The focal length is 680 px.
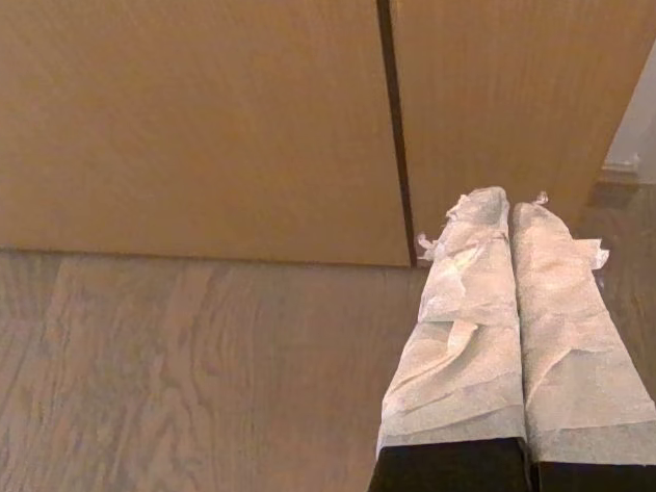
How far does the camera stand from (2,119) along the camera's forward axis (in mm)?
554

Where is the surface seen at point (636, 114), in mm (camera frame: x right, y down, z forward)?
(304, -130, 626)

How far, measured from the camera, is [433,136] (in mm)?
495

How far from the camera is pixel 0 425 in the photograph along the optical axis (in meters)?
0.769

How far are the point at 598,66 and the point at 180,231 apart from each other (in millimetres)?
463

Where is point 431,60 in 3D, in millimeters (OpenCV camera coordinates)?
(66, -116, 417)

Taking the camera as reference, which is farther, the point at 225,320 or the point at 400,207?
the point at 225,320

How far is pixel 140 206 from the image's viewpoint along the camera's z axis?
2.209 ft

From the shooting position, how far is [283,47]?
1.397 ft

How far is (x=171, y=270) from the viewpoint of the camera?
2.647 ft

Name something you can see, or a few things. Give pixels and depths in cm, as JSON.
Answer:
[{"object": "wooden floor", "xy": [85, 400], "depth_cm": 76.4}]

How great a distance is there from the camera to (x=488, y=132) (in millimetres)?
482

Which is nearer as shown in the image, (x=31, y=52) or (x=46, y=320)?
(x=31, y=52)

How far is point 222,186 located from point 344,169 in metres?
0.119

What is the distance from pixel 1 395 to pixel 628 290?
68.9 centimetres

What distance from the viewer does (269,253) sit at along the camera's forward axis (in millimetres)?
751

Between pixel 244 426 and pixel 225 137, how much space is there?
329mm

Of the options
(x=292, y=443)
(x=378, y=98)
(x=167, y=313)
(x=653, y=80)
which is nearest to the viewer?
(x=378, y=98)
